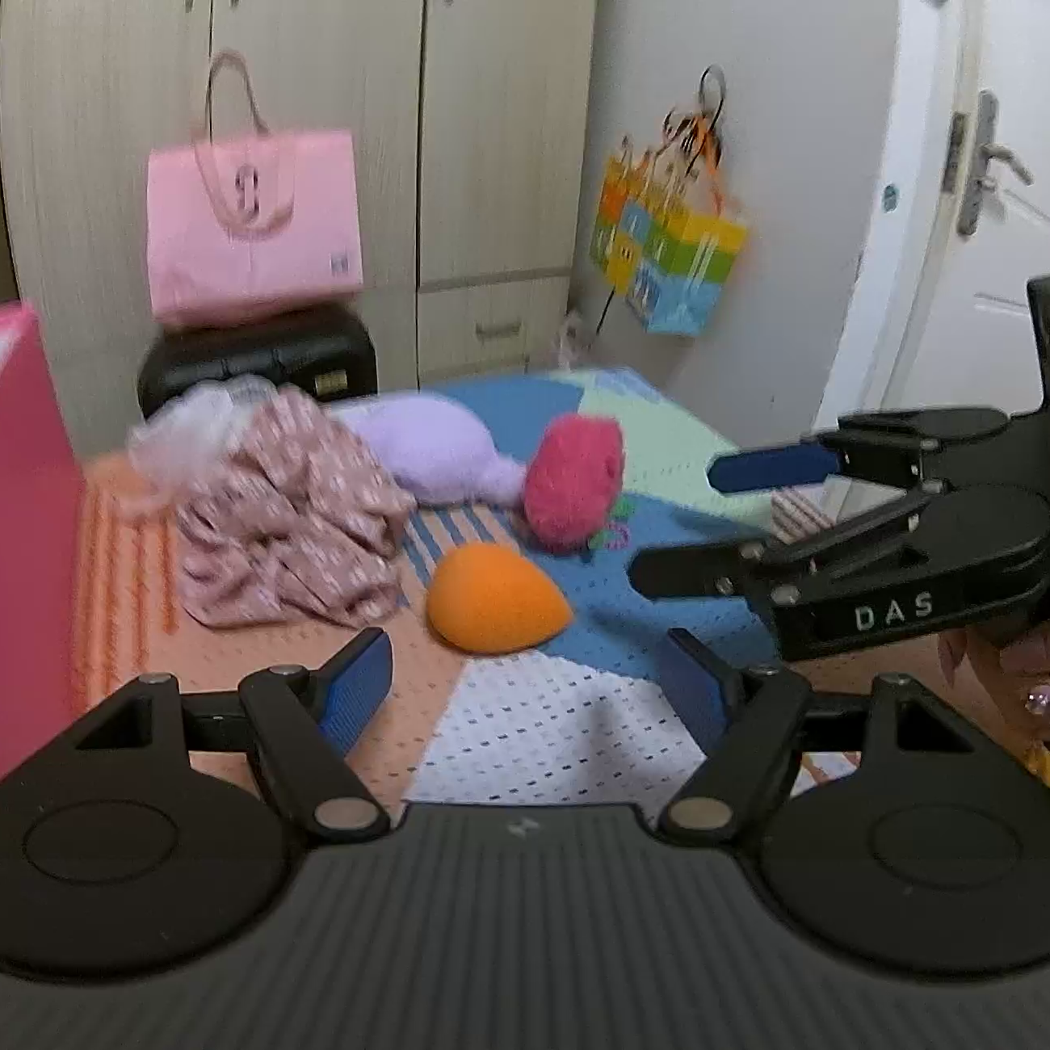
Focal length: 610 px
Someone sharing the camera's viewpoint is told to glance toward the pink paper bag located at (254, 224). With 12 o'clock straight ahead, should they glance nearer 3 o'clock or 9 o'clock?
9 o'clock.

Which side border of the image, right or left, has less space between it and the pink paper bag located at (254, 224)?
Left.

